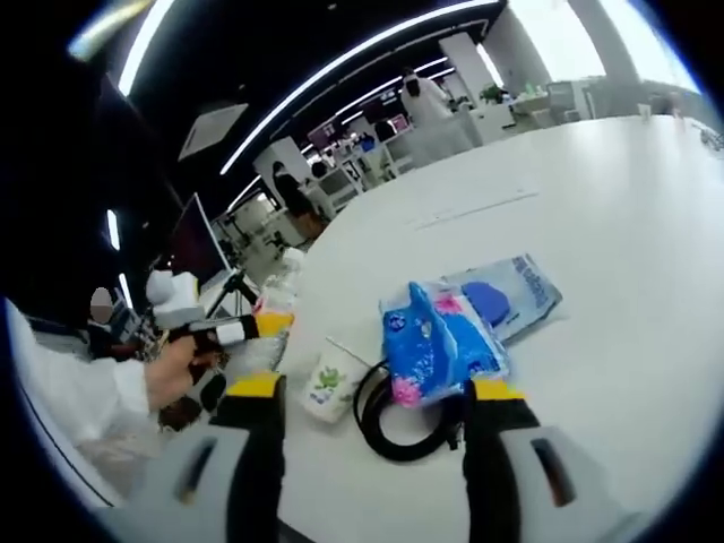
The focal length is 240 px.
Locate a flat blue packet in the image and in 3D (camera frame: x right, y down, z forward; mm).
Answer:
(503, 298), at (151, 26, 242)

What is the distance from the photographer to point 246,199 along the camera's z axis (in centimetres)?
485.2

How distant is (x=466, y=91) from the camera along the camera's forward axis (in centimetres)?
363.0

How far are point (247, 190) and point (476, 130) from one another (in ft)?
17.539

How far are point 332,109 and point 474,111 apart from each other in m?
3.631

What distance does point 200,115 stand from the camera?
1.776m

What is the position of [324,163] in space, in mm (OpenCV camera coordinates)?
(-612, -1420, 2726)

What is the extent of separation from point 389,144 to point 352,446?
2.719 meters

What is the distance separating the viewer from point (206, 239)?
519 millimetres

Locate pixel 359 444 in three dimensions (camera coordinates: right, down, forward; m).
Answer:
(-0.014, 0.179, 0.206)

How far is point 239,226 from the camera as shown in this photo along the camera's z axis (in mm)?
4728

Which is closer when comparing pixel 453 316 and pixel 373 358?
pixel 453 316

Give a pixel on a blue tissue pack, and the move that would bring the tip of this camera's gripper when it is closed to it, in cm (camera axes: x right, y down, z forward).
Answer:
[434, 344], offset (4.9, 1.1, 9.0)

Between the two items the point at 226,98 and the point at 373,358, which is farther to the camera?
the point at 226,98

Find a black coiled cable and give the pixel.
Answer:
(397, 424)

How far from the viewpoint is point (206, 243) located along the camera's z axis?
52.8 cm

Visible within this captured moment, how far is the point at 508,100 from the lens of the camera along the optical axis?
2.072m

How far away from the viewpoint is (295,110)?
4321mm

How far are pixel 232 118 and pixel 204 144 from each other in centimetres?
60.0

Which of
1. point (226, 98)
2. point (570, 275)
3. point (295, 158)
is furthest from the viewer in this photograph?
point (295, 158)

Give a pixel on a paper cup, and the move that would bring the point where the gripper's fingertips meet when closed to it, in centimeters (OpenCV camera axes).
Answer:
(332, 382), offset (-5.3, 5.7, 9.9)
